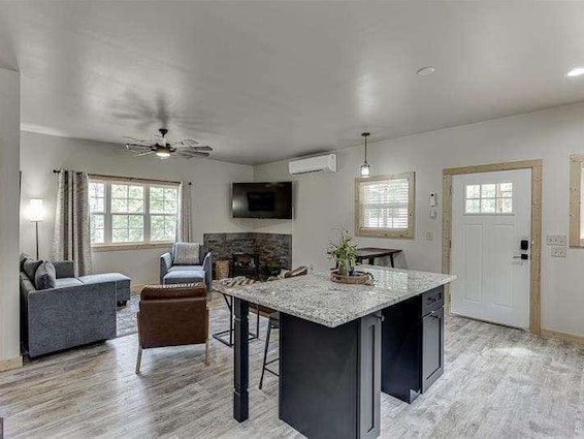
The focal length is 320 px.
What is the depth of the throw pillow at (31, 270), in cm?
366.3
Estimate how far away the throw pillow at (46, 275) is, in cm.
318.8
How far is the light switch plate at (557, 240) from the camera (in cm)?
367.8
